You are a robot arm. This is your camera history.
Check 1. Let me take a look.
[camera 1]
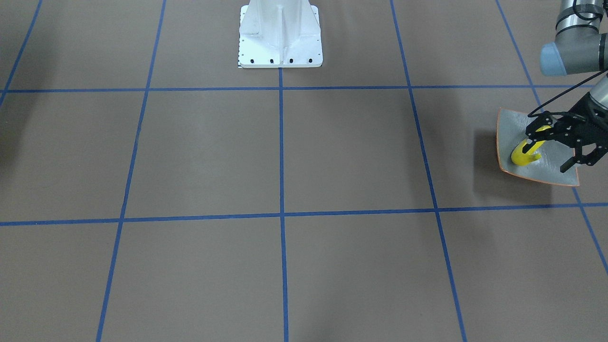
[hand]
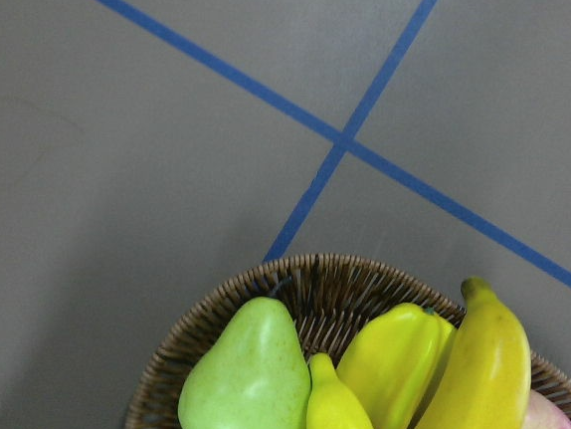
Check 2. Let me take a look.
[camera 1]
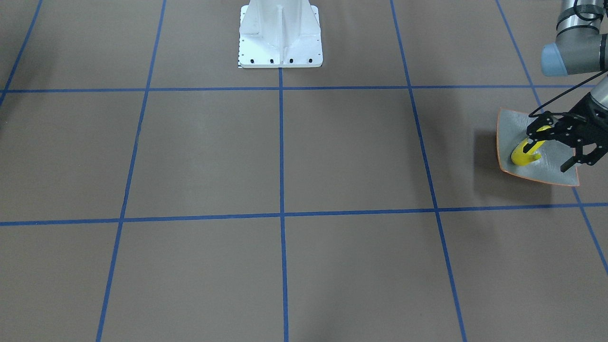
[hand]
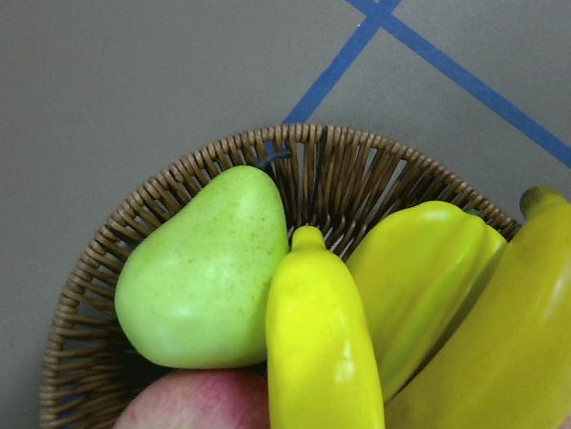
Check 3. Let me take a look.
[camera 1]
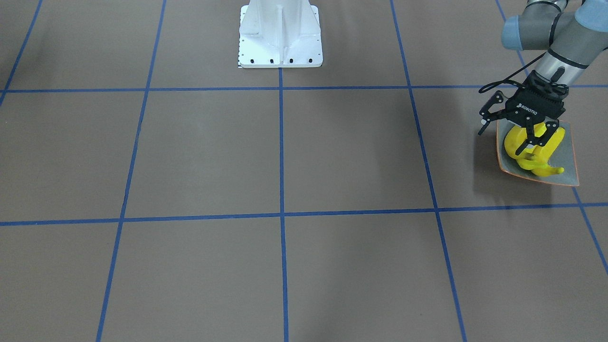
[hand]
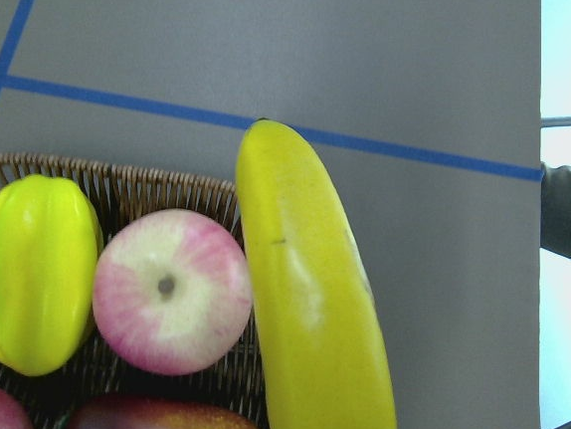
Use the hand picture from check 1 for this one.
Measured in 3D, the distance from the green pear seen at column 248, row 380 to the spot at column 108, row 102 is 21.0 centimeters.
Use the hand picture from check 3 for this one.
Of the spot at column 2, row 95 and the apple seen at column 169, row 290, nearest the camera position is the apple seen at column 169, row 290.
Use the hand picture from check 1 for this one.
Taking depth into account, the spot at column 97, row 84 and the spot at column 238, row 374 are 21.9 centimeters apart.
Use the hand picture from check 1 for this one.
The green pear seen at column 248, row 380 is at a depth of 24.1 centimeters.
